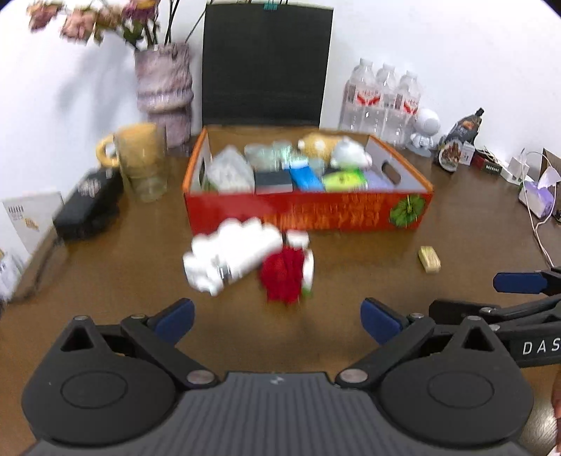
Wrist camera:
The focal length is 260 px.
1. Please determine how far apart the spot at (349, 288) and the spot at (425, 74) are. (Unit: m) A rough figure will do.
0.66 m
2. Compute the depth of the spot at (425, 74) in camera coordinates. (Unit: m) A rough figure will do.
0.54 m
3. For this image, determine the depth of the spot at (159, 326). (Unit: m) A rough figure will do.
0.10 m
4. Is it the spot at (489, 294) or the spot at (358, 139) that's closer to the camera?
the spot at (489, 294)
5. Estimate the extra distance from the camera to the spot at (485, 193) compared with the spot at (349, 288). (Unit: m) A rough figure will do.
0.24 m
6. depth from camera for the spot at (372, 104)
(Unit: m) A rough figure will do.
0.57 m
